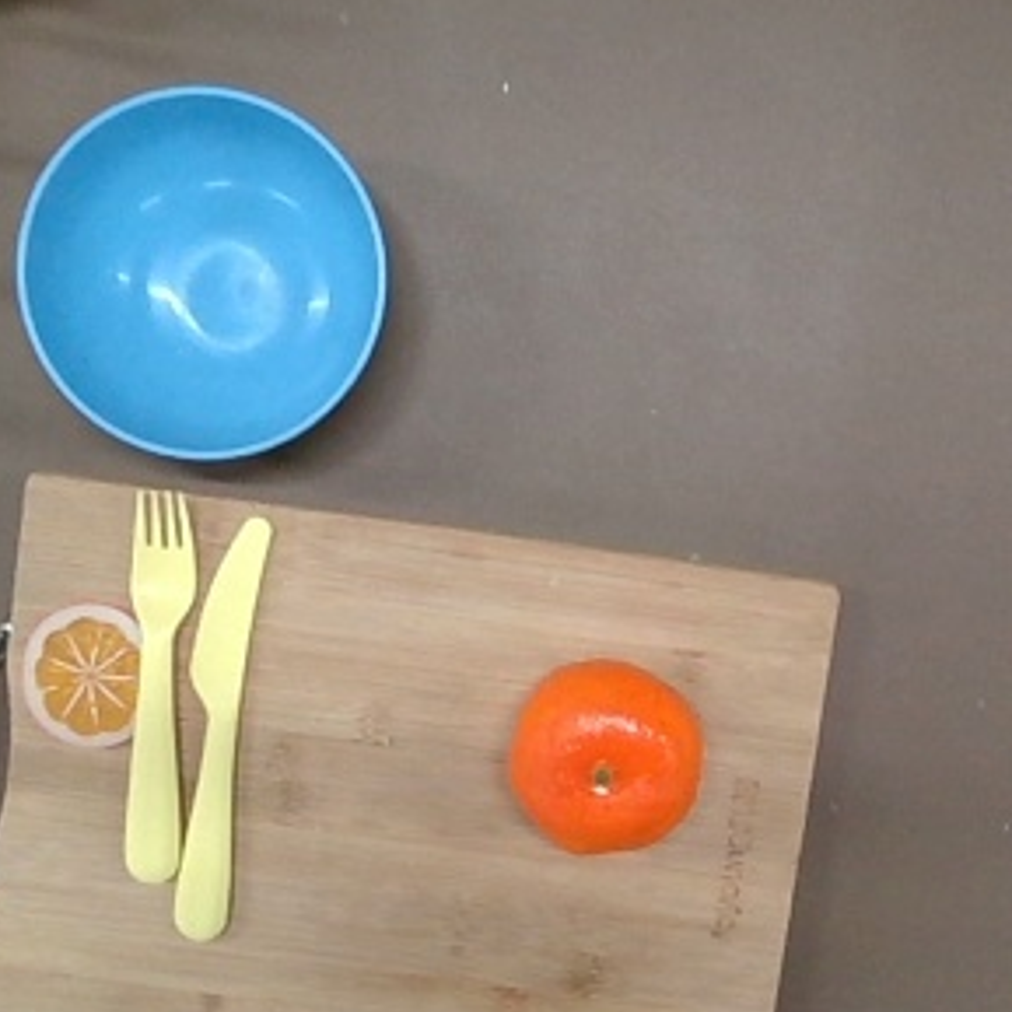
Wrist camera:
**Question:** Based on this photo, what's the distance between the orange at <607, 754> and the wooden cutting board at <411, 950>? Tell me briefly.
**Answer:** About 0.136 meters apart.

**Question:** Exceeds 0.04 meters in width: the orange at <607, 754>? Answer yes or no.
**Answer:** yes

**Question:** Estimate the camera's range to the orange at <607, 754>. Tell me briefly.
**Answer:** The depth is 0.499 meters.

